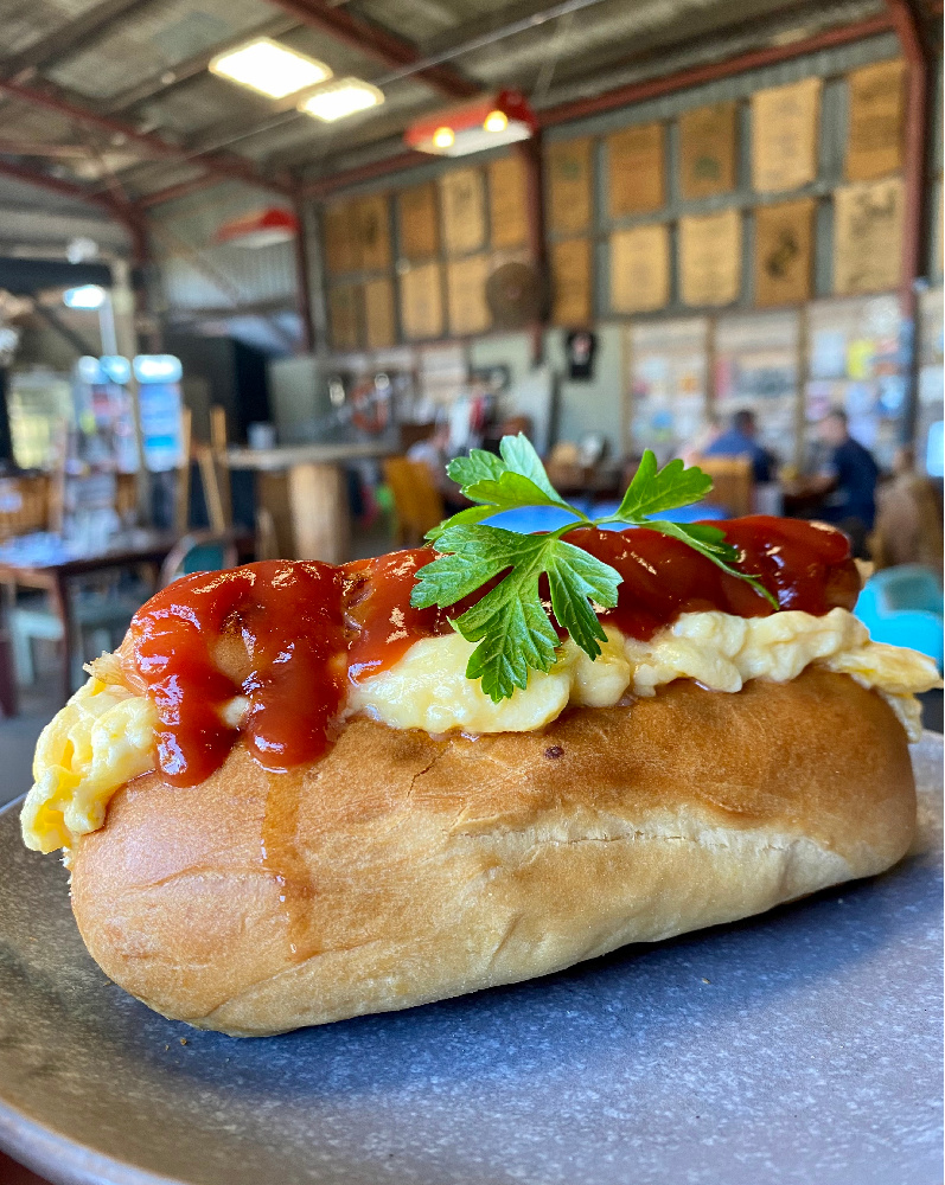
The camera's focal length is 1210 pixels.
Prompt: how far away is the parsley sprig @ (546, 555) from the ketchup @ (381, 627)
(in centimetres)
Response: 3.2 cm

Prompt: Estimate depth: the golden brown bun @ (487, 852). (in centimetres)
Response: 20.3 cm

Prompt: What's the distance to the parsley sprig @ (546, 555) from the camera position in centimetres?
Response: 21.3 cm

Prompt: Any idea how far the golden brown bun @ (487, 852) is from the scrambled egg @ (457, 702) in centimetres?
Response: 2.6 cm

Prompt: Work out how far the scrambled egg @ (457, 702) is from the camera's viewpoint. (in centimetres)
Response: 21.1 cm

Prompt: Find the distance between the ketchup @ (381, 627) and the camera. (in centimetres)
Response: 21.8 cm

